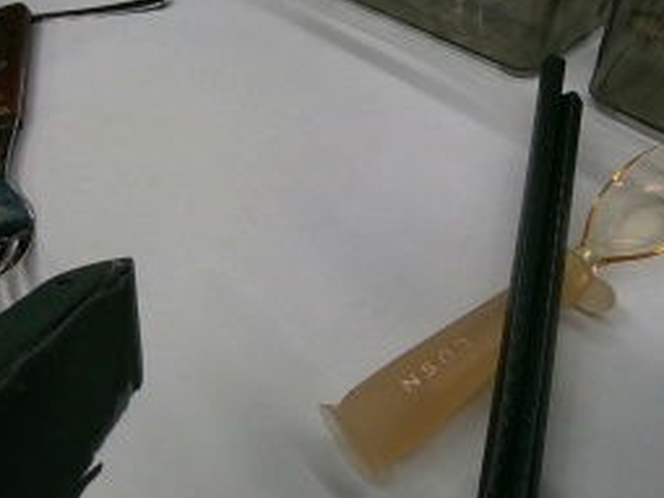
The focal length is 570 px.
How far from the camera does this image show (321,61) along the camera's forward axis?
0.776ft

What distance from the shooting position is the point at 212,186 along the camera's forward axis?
196 mm

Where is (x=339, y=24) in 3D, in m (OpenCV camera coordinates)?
(0.004, -0.101, 0.253)

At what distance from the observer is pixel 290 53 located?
0.799 ft

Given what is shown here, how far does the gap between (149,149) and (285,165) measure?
55mm

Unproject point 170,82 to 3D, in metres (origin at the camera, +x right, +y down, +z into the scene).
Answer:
(-0.069, -0.071, 0.242)

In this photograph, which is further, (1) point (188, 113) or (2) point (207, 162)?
(1) point (188, 113)

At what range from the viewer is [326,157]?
19.8cm

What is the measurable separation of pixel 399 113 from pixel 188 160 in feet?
0.259

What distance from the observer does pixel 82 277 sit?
79 millimetres

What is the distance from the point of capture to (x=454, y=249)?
0.543 ft

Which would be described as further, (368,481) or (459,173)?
(459,173)

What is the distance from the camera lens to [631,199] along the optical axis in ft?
0.544

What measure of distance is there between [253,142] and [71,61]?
4.59 inches

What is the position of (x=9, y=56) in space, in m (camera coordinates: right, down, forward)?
(-0.144, -0.086, 0.254)

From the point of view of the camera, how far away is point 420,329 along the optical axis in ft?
0.493

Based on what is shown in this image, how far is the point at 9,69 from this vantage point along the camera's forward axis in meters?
0.248

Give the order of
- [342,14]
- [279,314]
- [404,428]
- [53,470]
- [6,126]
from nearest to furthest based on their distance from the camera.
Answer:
[53,470]
[404,428]
[279,314]
[6,126]
[342,14]

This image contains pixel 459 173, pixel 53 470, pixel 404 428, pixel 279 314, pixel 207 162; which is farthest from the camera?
pixel 207 162

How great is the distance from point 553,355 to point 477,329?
0.018m

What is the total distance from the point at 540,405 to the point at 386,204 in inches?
3.17

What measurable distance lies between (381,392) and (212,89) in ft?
0.515

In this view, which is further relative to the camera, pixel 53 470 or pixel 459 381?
pixel 459 381
